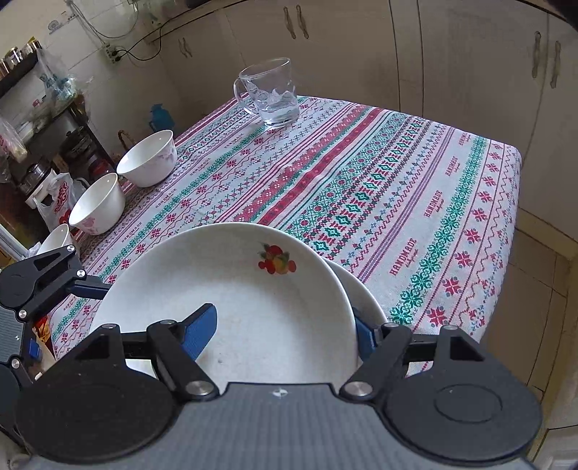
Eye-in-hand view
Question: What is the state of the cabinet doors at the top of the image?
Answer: They are shut.

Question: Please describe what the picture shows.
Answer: A wrist-mounted or hand-held camera views a kitchen table with a striped floral tablecloth, where a large white plate with a small fruit design is close to black gripper parts, with white cups and a clear glass mug further back and cabinets behind.

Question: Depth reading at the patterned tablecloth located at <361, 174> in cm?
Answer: 28.0 cm.

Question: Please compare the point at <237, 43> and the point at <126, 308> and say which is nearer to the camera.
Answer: The point at <126, 308>.

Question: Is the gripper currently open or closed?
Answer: It is open.

